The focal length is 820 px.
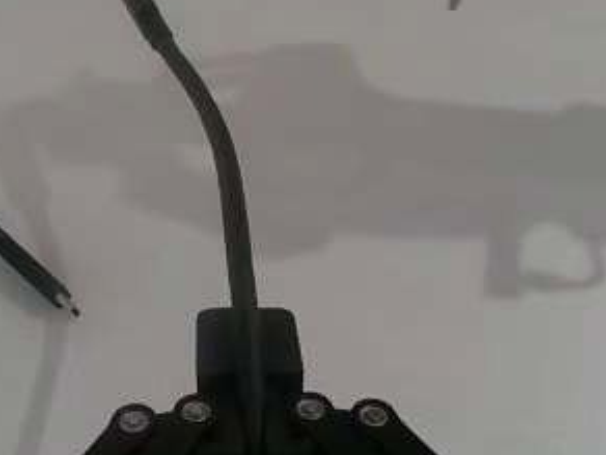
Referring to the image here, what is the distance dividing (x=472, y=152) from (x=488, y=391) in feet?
0.32

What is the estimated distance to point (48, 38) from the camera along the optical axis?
33.2 centimetres

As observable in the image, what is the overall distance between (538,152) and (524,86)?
1.39 inches

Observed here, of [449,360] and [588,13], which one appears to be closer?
[449,360]

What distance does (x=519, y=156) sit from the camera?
1.024ft

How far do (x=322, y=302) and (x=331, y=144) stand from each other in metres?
0.07

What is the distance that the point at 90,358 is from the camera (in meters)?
0.24

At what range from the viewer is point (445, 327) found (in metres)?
0.26

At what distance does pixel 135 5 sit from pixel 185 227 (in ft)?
0.40

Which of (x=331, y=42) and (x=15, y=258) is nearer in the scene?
(x=15, y=258)

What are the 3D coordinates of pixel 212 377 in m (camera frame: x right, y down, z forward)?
(-0.017, 0.028, 0.154)

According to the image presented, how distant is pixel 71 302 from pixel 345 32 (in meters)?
0.17

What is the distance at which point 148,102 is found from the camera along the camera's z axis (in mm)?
313

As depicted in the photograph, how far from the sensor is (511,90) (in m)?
0.33

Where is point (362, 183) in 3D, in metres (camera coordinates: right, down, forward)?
(0.021, -0.016, 0.298)

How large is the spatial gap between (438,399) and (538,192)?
94mm

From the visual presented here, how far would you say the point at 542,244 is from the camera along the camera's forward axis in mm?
288

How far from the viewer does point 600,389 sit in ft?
0.84

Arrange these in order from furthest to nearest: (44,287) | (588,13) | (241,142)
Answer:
(588,13), (241,142), (44,287)

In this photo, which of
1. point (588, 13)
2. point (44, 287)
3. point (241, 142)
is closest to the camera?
point (44, 287)

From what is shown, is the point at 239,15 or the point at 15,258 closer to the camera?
the point at 15,258

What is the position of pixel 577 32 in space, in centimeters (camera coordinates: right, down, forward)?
(11.5, -8.2, 35.9)

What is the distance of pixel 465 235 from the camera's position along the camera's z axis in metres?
0.29
